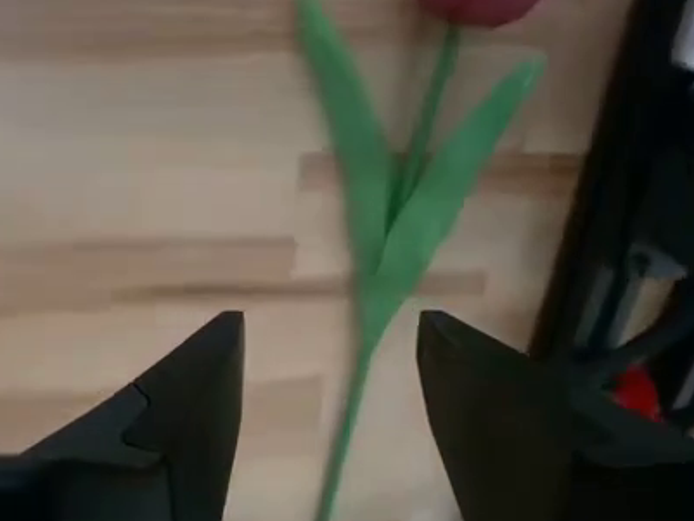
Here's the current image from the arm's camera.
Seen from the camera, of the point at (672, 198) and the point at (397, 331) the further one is the point at (397, 331).
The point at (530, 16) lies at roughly 16.0 centimetres from the camera.
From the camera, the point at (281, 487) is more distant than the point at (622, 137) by 6.0 centimetres.
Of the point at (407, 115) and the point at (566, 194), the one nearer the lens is the point at (407, 115).
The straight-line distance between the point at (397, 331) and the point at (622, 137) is 9.5 centimetres.
